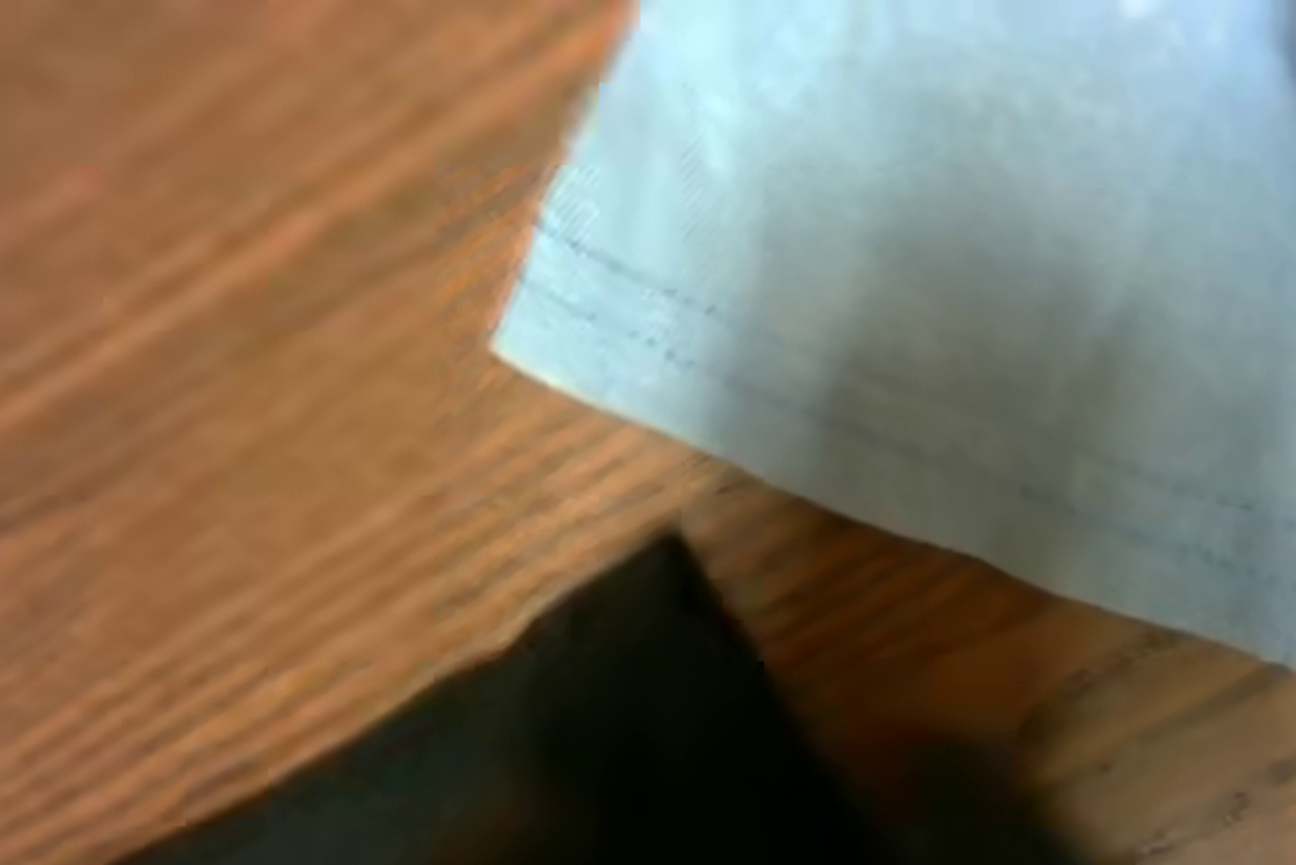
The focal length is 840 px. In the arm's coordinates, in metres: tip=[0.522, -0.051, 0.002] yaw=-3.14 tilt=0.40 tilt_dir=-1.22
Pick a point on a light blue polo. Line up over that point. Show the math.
Light blue polo: at (1103, 336)
Where the gripper would land: (759, 757)
Gap right in the picture ~ 0.037 m
Gap up in the picture ~ 0.048 m
Picture right, in the arm's axes = (cos(yaw), sin(yaw)) = (cos(-3.14), sin(-3.14)) = (-1.000, -0.002)
Picture up, in the arm's axes = (-sin(yaw), cos(yaw)) = (0.002, -1.000)
Move = gap right * picture right + gap up * picture up = 0.037 * (-1.000, -0.002) + 0.048 * (0.002, -1.000) = (-0.037, -0.048) m
New position = tip + move = (0.522, -0.051) + (-0.037, -0.048) = (0.485, -0.099) m
Distance to move = sqrt((-0.037)**2 + (-0.048)**2) = 0.061 m
Already lined up (within 0.02 m)? 0.061 >= 0.02, so no
